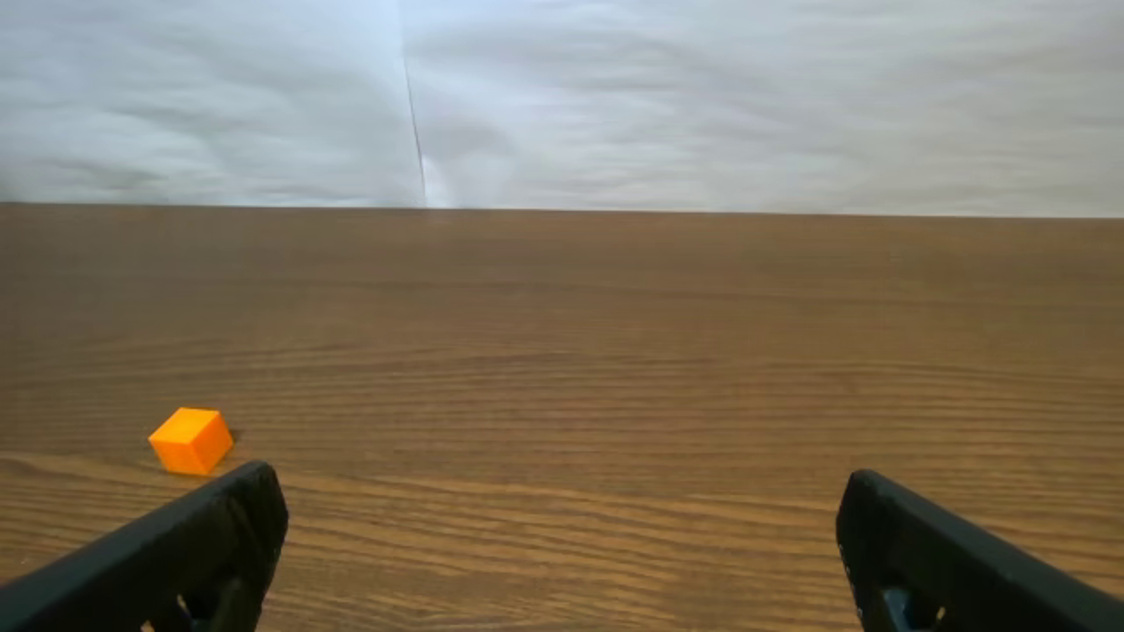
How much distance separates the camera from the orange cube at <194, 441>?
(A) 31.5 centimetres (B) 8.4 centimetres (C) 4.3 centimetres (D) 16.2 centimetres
A
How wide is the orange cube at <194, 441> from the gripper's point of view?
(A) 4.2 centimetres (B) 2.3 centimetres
A
